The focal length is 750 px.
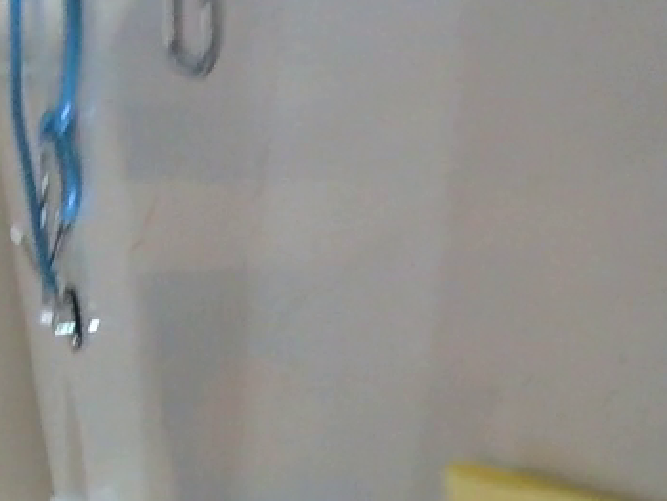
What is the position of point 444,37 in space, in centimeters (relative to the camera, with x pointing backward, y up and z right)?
(-17.1, 4.7, 2.5)

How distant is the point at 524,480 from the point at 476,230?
56mm

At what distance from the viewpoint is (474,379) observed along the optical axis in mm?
169

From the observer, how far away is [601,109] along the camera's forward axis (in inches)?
5.23

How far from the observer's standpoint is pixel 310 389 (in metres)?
0.242

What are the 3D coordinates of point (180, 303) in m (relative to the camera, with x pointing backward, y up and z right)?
(-0.350, -0.024, -0.068)

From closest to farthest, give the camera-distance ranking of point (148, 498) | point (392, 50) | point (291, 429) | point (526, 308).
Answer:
point (526, 308) < point (392, 50) < point (291, 429) < point (148, 498)

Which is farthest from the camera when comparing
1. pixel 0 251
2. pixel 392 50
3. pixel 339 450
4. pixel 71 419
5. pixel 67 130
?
pixel 0 251

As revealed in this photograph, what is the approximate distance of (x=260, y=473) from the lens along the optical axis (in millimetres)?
286

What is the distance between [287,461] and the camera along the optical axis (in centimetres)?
26.3

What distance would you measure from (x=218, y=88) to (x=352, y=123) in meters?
0.096

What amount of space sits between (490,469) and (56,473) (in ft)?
2.115

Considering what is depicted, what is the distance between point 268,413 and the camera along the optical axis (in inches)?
10.78

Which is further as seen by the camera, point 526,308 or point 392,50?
point 392,50

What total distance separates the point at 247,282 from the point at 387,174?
0.334ft

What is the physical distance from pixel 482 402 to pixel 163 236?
0.230 meters

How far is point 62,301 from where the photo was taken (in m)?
0.565

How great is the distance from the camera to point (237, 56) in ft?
0.891

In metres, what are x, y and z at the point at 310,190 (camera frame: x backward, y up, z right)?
(-0.232, 0.018, -0.006)

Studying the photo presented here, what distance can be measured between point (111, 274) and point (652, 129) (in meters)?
0.383

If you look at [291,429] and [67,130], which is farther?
[67,130]

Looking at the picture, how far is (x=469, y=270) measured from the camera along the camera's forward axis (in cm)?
16.8

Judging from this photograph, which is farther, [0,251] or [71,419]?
[0,251]
